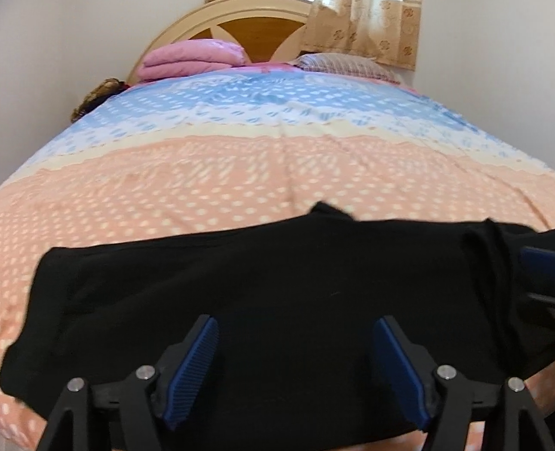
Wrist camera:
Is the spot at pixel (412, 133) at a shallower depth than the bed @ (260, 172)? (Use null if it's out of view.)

no

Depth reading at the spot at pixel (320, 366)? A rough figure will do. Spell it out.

one hundred twenty-five millimetres

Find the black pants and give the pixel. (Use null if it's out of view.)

(260, 301)

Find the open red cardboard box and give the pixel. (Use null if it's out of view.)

null

